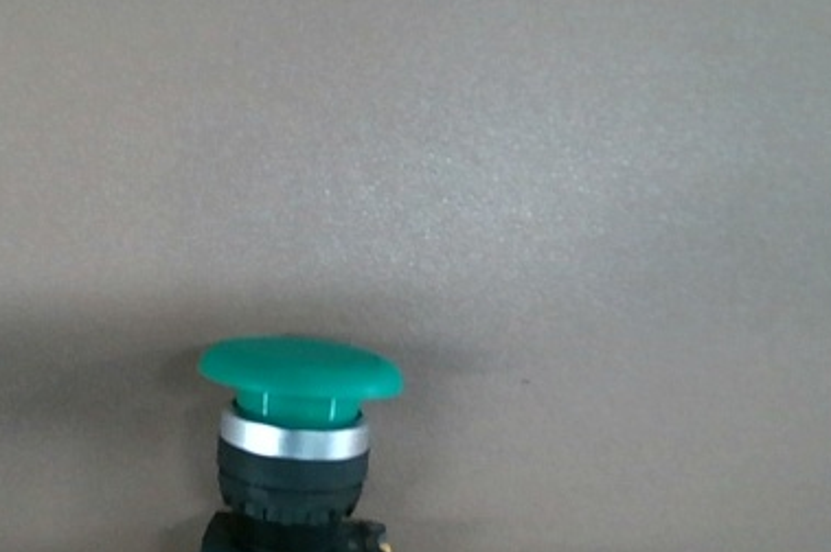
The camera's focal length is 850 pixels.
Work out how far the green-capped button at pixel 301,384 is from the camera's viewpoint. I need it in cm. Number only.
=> 15.9
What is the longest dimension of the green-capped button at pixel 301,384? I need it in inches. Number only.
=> 1.4
